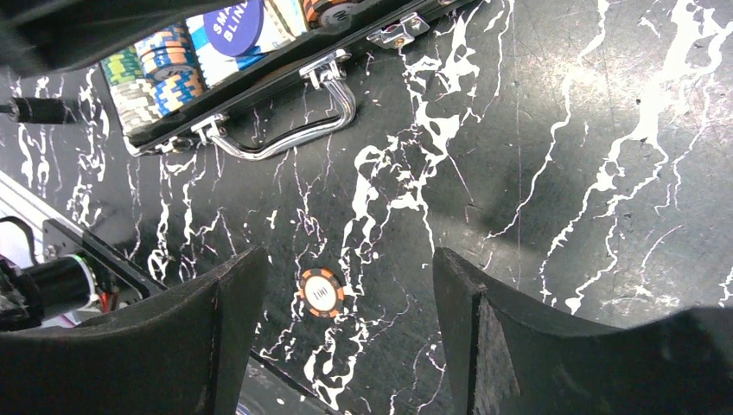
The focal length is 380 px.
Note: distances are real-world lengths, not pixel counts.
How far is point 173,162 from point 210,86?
0.362 ft

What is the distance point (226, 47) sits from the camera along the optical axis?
0.762 ft

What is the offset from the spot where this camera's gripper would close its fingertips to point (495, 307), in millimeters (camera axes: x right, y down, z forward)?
(37, 4, -65)

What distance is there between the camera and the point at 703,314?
1.38 inches

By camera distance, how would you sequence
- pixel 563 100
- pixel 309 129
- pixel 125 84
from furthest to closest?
pixel 125 84, pixel 309 129, pixel 563 100

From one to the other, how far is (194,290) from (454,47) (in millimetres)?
185

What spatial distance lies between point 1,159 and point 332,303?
53.2 cm

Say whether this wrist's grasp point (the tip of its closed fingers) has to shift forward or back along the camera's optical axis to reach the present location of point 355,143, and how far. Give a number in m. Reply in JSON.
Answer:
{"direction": "forward", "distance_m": 0.100}

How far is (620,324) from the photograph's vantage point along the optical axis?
0.653 ft

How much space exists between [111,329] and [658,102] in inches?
8.77

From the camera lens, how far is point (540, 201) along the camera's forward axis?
20.5 cm

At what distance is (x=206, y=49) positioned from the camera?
9.98 inches

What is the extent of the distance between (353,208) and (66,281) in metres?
0.355

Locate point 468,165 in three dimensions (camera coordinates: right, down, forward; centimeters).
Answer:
(5.9, -2.7, 21.9)

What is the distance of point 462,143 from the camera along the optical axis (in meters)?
0.218

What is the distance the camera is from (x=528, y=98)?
7.78 inches

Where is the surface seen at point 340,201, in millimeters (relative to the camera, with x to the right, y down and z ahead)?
(-19, -7, 264)

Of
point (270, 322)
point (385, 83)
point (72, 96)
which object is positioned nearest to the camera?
point (385, 83)

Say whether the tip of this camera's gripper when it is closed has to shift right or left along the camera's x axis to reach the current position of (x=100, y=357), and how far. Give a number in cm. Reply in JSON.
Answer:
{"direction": "left", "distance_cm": 3.3}

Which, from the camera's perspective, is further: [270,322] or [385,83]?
[270,322]

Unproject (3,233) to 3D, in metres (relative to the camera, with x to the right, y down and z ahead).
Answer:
(-0.535, 0.033, 0.545)

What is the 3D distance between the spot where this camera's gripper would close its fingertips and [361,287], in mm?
127

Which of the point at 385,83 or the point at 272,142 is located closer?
the point at 385,83

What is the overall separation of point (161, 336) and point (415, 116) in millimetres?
188

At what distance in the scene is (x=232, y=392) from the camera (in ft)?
0.369

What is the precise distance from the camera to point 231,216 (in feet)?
1.040

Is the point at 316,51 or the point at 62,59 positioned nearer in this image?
the point at 62,59
